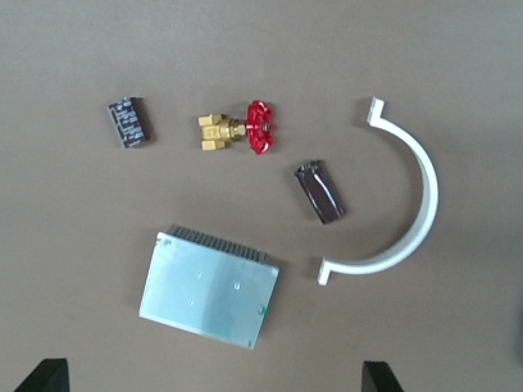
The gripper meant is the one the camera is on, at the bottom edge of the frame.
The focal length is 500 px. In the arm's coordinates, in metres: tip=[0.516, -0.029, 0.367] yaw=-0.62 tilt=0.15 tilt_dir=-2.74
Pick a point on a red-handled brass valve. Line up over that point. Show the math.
Red-handled brass valve: at (221, 130)
Where the gripper would land: (263, 184)
Error right in the picture ≈ -0.040 m
Error up in the picture ≈ 0.060 m
Picture right, in the arm's axes = (cos(yaw), sin(yaw)) = (cos(-0.62), sin(-0.62)) = (0.814, -0.581)
Picture up, in the arm's axes = (-sin(yaw), cos(yaw)) = (0.581, 0.814)
Move = error right × picture right + error up × picture up = -0.040 × (0.814, -0.581) + 0.060 × (0.581, 0.814) = (0.002, 0.072) m
New position = tip + move = (0.516, -0.029) + (0.002, 0.072) = (0.518, 0.043) m
Distance to move = √(0.002² + 0.072²) = 0.072 m
Lined up to begin with (within 0.02 m)? 0.072 ≥ 0.02, so no
